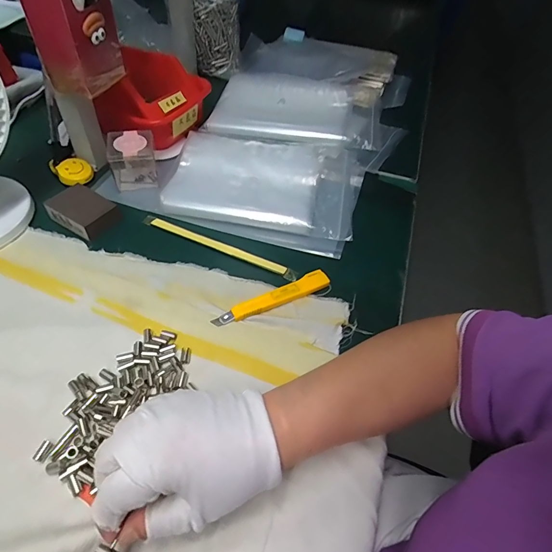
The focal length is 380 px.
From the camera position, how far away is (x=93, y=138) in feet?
1.65

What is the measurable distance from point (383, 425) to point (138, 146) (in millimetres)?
423

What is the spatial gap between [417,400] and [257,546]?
15.7 centimetres

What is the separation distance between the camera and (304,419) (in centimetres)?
26.3

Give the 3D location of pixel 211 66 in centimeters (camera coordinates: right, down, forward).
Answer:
(-12.5, -40.5, 73.5)

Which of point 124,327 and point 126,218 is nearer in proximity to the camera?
point 124,327

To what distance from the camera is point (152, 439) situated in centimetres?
22.9

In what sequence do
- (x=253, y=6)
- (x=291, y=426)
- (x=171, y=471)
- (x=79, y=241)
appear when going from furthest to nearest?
(x=253, y=6) → (x=79, y=241) → (x=291, y=426) → (x=171, y=471)

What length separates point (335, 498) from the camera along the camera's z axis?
0.945 ft

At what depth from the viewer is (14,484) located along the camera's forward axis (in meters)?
0.28

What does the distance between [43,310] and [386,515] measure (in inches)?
16.79

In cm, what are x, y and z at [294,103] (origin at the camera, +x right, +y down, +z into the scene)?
(3.0, -28.1, 62.1)

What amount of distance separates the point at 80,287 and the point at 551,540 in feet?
1.37

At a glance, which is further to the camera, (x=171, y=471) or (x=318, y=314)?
(x=318, y=314)

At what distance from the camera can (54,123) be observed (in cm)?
48.8

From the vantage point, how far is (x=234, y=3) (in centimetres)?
69.7

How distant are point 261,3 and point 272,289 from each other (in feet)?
4.69

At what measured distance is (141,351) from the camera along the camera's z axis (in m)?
0.35

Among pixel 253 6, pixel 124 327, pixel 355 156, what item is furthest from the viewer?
pixel 253 6

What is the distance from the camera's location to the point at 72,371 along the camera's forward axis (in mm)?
339

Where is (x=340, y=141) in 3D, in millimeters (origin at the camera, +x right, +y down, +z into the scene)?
(96, -199, 567)

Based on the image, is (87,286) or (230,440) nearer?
(230,440)

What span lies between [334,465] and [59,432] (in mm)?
222
